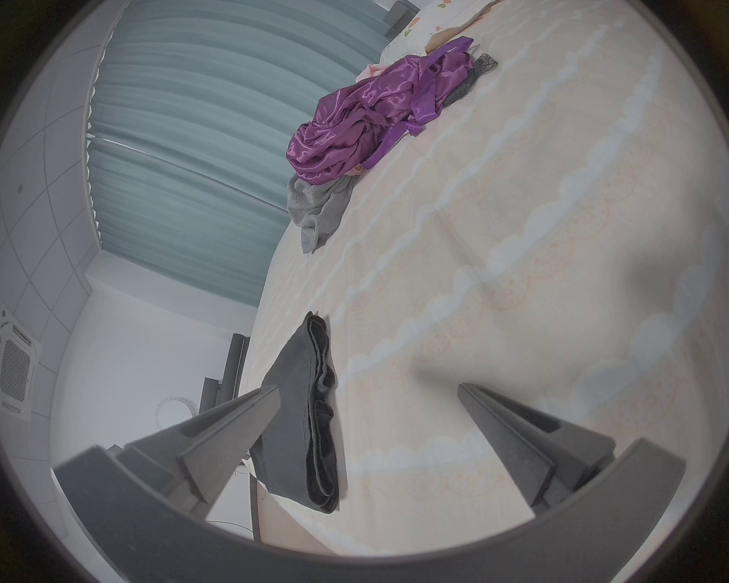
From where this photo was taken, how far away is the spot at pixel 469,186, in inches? 4.8 inches
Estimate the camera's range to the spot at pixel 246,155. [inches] 45.9 inches
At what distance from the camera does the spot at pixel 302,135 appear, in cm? 27.7 centimetres
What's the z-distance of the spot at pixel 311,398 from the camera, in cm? 17.9 centimetres
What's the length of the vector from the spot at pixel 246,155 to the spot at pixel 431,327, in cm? 174.7 centimetres
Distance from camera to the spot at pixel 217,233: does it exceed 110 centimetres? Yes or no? Yes
